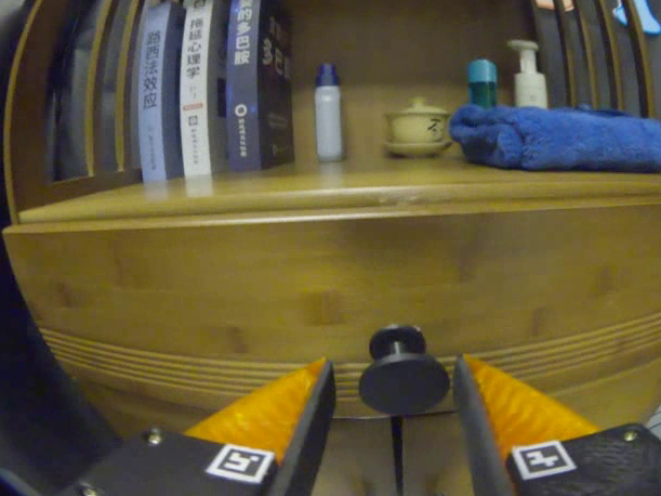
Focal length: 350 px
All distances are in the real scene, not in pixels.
The point at (497,21) is how far from the point at (454,323)?
They're about 54.3 centimeters apart.
What's the distance to the point at (149,326) from the camera position?
The camera is 18.2 centimeters from the point at (149,326).
how far away is the point at (364,298) from the camera in this shot
I'd estimate 16.4 centimeters.
Tell me: the point at (599,170) or the point at (454,323), which is nearer the camera?
Should be the point at (454,323).
is the camera less than 44 centimeters away from the point at (243,35)
Yep
Depth to the point at (129,220), please.
Depth: 17.3 centimeters.
Find the distance between the point at (497,21) and the camera.
That's 40.0 centimeters.
